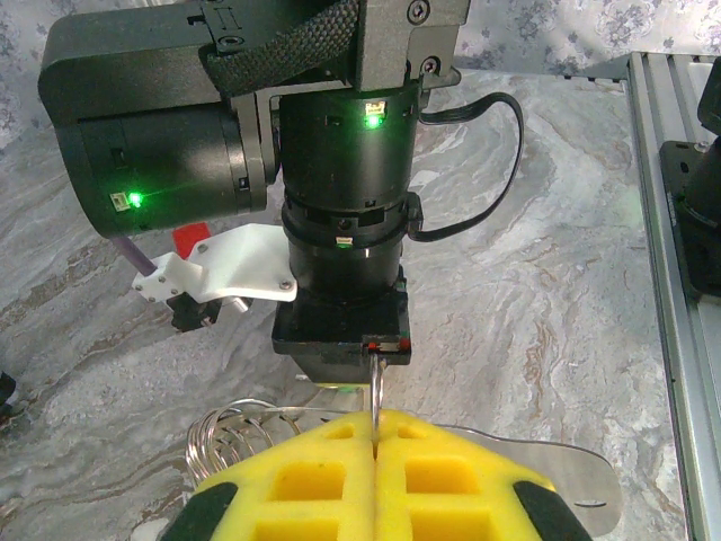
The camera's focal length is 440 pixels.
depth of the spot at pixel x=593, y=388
29.3 cm
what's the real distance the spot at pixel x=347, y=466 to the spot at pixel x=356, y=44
11.8 cm
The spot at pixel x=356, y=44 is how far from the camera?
13.3 cm
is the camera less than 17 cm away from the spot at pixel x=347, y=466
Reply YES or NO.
YES
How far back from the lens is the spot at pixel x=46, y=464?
28.6 cm
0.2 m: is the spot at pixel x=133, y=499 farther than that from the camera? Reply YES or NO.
YES
